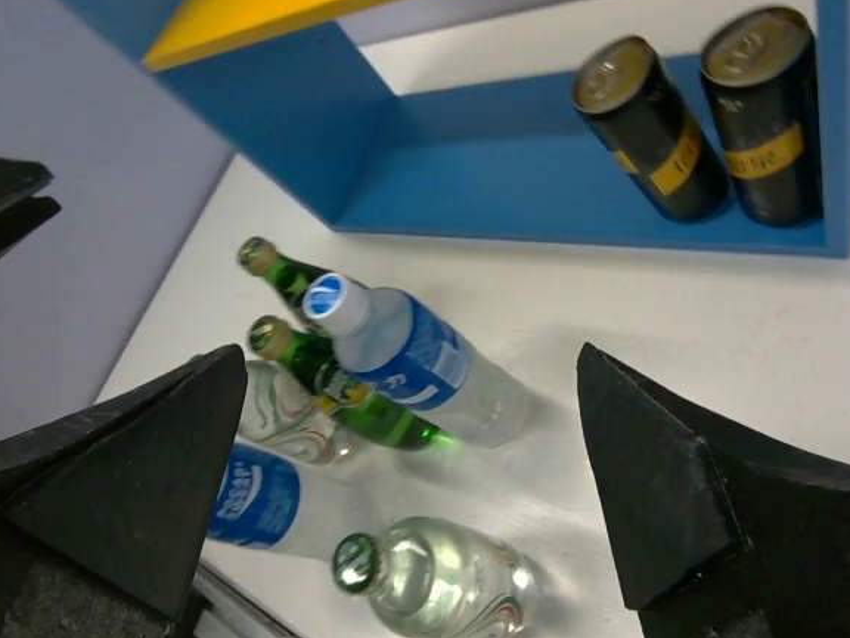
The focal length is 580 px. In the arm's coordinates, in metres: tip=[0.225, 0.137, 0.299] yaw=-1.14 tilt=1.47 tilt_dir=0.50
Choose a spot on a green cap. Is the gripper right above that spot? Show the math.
Green cap: pixel (356, 554)
Going straight down, the gripper lands at: (680, 533)
Gap right in the picture ≈ -0.121 m
Gap up in the picture ≈ -0.022 m
Picture right, in the arm's axes = (cos(yaw), sin(yaw)) = (cos(-1.14), sin(-1.14)) = (0.418, -0.909)
Picture up, in the arm's axes = (-sin(yaw), cos(yaw)) = (0.909, 0.418)
Move = gap right · picture right + gap up · picture up = -0.121 · (0.418, -0.909) + (-0.022) · (0.909, 0.418) = (-0.071, 0.101) m
Target = tip + move = (0.225, 0.137) + (-0.071, 0.101) = (0.154, 0.238) m
Length of the move = √((-0.071)² + 0.101²) = 0.123 m
Lined up (within 0.02 m)? 0.123 ≥ 0.02, so no
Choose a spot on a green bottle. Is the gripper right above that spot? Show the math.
Green bottle: pixel (363, 411)
Going straight down, the gripper lands at: (680, 533)
Gap right in the picture ≈ -0.183 m
Gap up in the picture ≈ 0.087 m
Picture right, in the arm's axes = (cos(yaw), sin(yaw)) = (cos(-1.14), sin(-1.14)) = (0.418, -0.909)
Picture up, in the arm's axes = (-sin(yaw), cos(yaw)) = (0.909, 0.418)
Move = gap right · picture right + gap up · picture up = -0.183 · (0.418, -0.909) + 0.087 · (0.909, 0.418) = (0.003, 0.203) m
Target = tip + move = (0.225, 0.137) + (0.003, 0.203) = (0.228, 0.340) m
Length of the move = √(0.003² + 0.203²) = 0.203 m
Lined up (within 0.02 m)? 0.203 ≥ 0.02, so no
